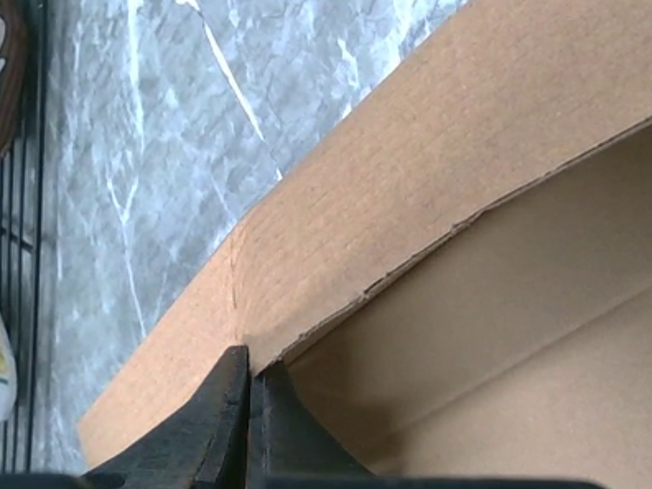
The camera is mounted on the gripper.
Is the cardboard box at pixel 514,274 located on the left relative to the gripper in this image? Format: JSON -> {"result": false}
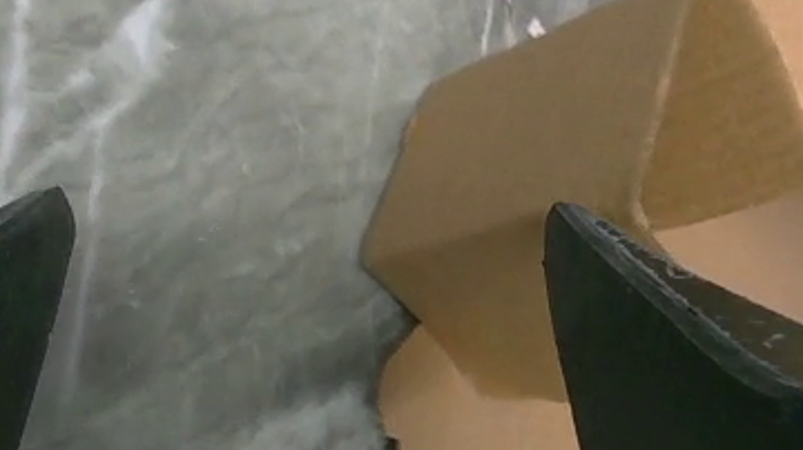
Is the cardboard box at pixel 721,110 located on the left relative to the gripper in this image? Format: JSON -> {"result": false}
